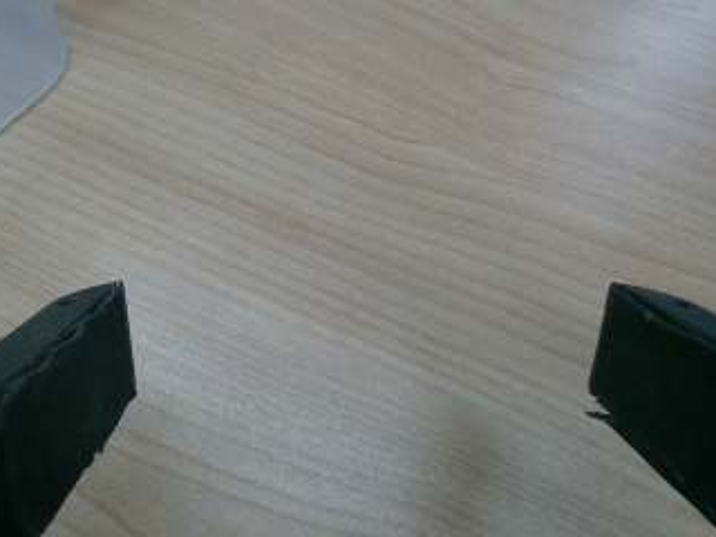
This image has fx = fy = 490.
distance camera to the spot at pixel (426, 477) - 11.2 centimeters
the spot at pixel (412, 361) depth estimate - 12.6 centimeters
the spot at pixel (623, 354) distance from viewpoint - 8.5 centimeters
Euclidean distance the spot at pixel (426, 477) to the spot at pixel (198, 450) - 5.2 centimeters
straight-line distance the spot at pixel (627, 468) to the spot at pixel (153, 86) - 17.7 centimeters
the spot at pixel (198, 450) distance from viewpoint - 10.5 centimeters
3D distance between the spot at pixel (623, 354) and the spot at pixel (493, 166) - 9.6 centimeters
